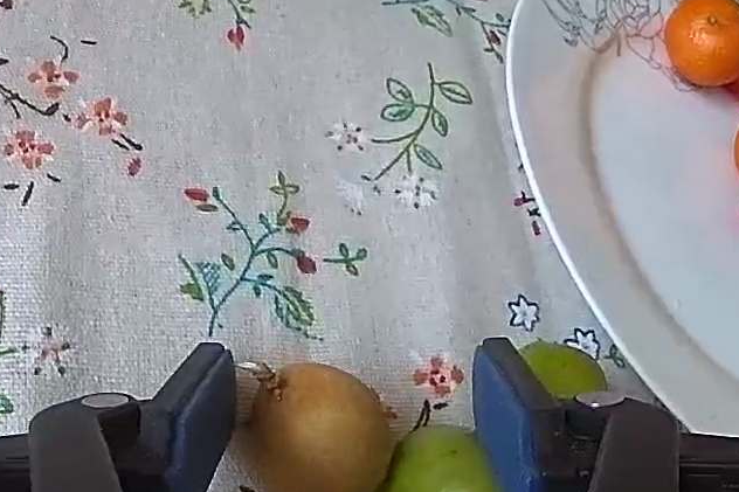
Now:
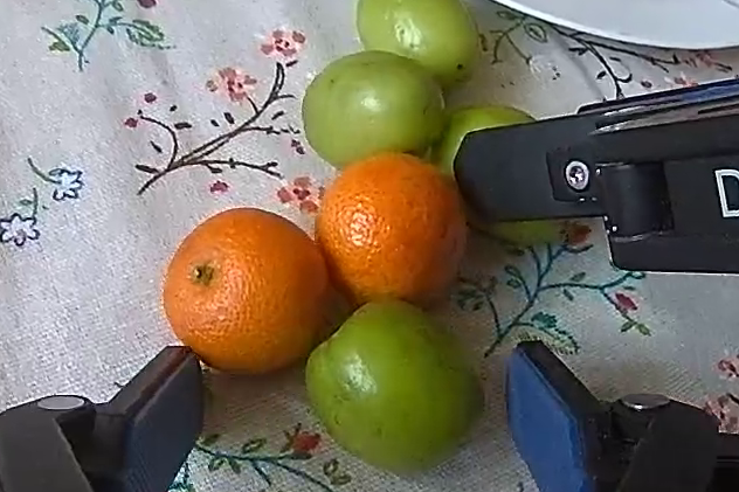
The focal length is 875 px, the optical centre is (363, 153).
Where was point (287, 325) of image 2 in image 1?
out of view
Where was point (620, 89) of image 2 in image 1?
out of view
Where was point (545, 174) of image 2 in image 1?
out of view
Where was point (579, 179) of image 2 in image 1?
out of view
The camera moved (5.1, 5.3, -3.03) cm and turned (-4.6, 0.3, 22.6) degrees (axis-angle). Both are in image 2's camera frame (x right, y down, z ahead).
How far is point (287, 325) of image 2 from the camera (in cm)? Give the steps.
In image 1: out of view, so can't triangulate
Depth: about 15.7 cm
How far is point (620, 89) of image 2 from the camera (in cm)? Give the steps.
In image 1: out of view, so can't triangulate
Depth: about 23.4 cm
